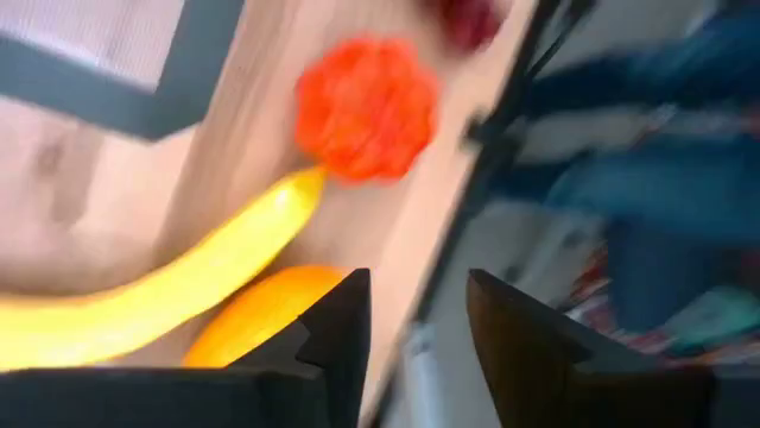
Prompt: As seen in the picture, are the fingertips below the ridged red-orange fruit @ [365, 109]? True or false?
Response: True.

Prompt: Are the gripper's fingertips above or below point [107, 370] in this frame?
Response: In the frame, the gripper's fingertips are above point [107, 370].

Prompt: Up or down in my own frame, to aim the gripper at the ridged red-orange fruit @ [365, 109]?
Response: It's up.

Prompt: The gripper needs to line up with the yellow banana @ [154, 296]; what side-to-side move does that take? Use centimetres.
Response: Probably 11.7cm to the left.

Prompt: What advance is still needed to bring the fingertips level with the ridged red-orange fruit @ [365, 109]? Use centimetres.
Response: 9.6cm from the fingertips.

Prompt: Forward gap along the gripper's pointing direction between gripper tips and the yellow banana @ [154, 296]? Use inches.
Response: About 2.3in.

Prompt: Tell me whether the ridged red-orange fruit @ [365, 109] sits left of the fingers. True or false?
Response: true

